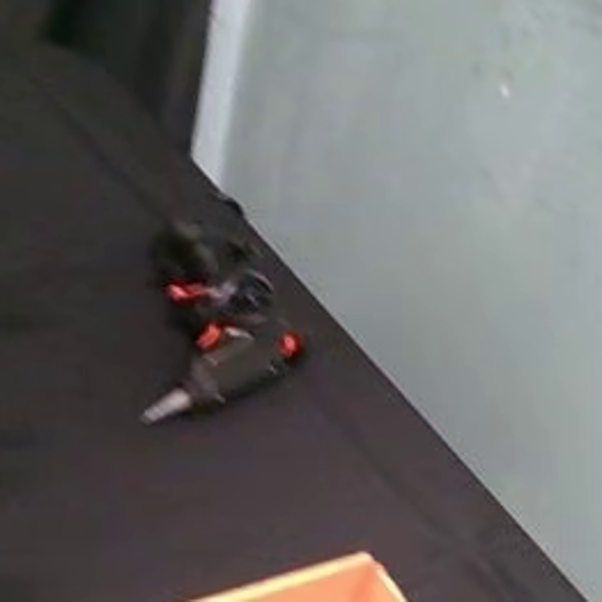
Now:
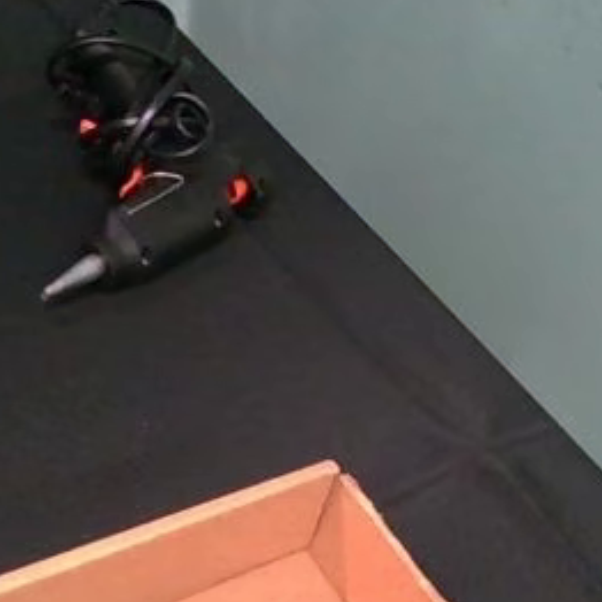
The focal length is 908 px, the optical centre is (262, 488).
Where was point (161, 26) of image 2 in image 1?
[234, 218]
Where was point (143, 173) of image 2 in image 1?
[219, 329]
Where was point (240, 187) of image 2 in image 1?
[289, 342]
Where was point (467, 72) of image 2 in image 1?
[463, 245]
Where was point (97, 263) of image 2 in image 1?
[185, 397]
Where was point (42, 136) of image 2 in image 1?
[138, 296]
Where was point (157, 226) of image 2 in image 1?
[231, 371]
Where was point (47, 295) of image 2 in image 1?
[148, 419]
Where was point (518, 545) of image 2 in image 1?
out of view
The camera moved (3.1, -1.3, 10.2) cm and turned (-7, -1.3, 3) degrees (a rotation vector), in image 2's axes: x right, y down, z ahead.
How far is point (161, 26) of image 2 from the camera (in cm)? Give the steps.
Match in image 1: (234, 218)
Lens distortion: small
Without the rotation = (234, 218) rotated by (7, 1.3, -3) degrees = (236, 94)
Parallax in x = 236 − 161 = 75 px
Pixels from centre = 236 − 262 = -26 px
Depth = (focal length × move right − pixels from centre × move ahead) / parallax = (908 × 3.1 − (-26) × 10.2) / 75 = (2814.8 − (-265.2)) / 75 = 3080 / 75 = 41.1 cm
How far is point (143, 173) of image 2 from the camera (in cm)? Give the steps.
Match in image 1: (219, 329)
Lens distortion: small
Without the rotation = (219, 329) rotated by (7, 1.3, -3) degrees = (227, 214)
Parallax in x = 227 − 143 = 84 px
Pixels from centre = 227 − 262 = -35 px
Depth = (focal length × move right − pixels from centre × move ahead) / parallax = (908 × 3.1 − (-35) × 10.2) / 84 = (2814.8 − (-357)) / 84 = 3171.8 / 84 = 37.8 cm
